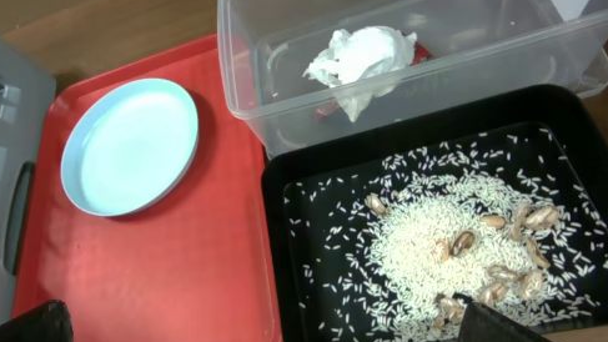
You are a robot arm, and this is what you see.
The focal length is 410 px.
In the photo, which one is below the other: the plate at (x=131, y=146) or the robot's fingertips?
the robot's fingertips

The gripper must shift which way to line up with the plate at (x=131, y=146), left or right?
left

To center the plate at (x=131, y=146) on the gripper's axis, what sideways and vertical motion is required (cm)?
16.5 cm left, 10.6 cm down

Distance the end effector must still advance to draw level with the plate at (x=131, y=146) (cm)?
about 39.1 cm

